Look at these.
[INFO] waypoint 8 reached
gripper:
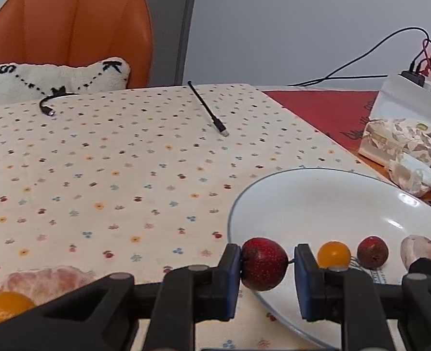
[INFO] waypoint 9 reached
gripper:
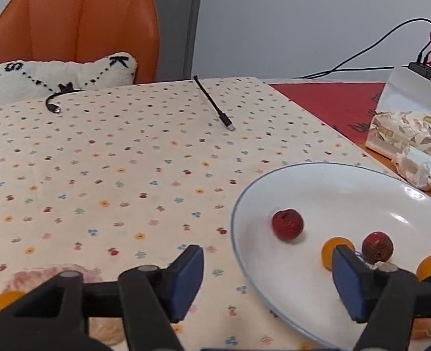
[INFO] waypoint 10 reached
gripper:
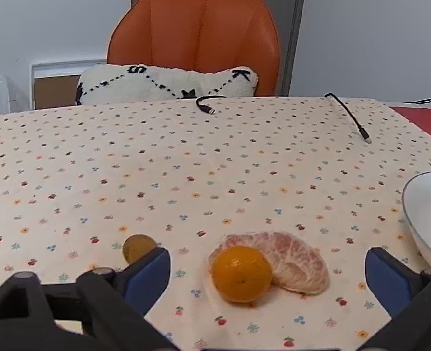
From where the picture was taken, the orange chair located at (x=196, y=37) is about 98.2 cm away.
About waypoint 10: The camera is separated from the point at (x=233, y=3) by 95.1 cm.
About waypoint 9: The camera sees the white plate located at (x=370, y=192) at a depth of 31.2 cm.
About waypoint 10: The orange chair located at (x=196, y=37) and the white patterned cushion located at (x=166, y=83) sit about 18.7 cm from each other.
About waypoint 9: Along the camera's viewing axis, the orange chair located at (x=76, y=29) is 86.3 cm out.
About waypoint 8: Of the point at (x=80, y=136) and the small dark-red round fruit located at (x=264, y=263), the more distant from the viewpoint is the point at (x=80, y=136).
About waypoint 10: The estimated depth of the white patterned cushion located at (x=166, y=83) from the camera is 90.5 cm.
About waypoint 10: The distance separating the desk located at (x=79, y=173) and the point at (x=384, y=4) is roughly 131.3 cm.
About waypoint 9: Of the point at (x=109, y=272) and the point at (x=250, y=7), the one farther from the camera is the point at (x=250, y=7).
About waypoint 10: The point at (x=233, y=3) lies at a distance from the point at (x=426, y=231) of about 86.9 cm.
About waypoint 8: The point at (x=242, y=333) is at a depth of 21.2 cm.
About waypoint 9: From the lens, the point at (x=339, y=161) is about 41.2 cm away.
